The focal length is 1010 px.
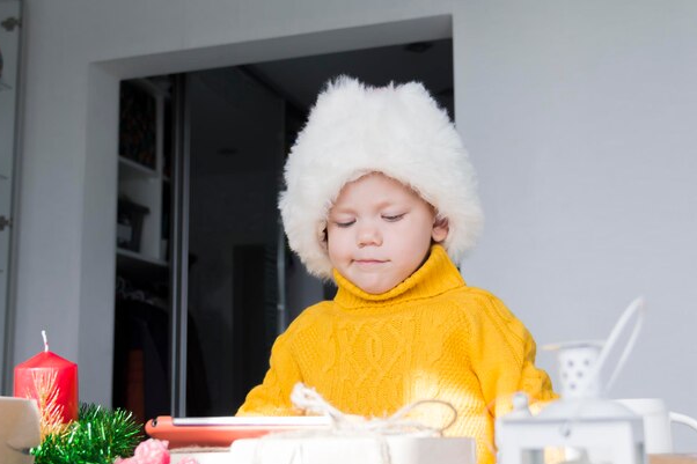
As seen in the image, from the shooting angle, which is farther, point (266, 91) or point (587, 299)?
point (266, 91)

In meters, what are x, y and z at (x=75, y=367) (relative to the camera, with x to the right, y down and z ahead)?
(-0.29, 0.15, 1.09)

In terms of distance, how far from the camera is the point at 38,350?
3464 millimetres

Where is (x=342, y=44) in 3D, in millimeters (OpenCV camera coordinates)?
(-21, -619, 3330)

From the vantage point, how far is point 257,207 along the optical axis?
478 cm

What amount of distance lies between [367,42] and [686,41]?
100 cm

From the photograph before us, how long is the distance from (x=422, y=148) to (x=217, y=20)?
7.34 ft

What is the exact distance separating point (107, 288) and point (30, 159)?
0.53 m

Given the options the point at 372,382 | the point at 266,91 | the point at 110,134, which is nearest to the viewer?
the point at 372,382

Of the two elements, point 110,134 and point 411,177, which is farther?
point 110,134

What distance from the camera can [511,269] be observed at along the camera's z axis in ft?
9.59

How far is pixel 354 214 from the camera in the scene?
1301mm

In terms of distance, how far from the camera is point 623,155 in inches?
114

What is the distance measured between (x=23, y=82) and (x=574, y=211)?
2003 mm

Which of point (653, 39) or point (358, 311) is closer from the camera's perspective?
point (358, 311)

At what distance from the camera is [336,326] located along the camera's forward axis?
4.38 ft

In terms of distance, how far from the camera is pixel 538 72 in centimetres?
304

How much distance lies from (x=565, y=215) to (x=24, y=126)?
1.94m

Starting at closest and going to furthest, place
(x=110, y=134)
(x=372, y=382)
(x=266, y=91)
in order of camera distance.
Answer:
(x=372, y=382)
(x=110, y=134)
(x=266, y=91)

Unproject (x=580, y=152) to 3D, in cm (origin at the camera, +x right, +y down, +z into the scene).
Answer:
(68, -23, 295)

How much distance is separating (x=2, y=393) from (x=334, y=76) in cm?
205

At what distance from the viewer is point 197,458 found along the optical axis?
778 mm

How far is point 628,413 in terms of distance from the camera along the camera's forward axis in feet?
1.99
